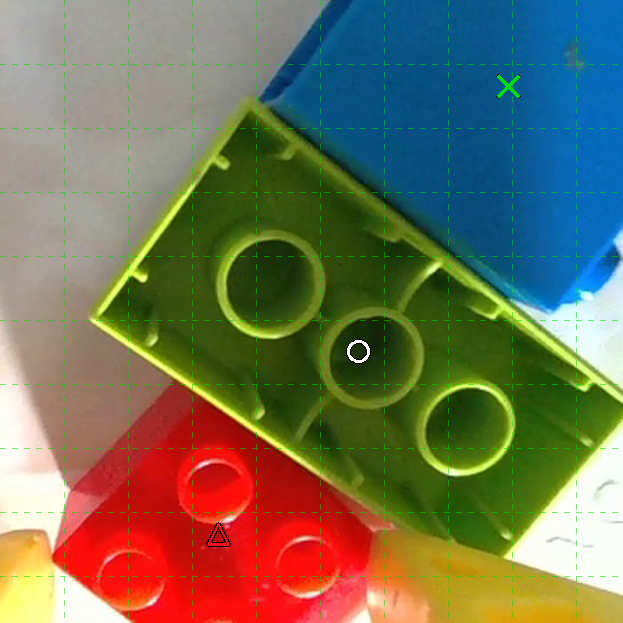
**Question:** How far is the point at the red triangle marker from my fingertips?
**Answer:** 6 millimetres.

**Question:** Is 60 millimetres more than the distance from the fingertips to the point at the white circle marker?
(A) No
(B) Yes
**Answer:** B

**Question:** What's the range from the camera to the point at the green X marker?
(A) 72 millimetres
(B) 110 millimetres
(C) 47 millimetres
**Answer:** A

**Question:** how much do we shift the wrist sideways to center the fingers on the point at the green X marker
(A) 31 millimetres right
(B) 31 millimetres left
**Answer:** A

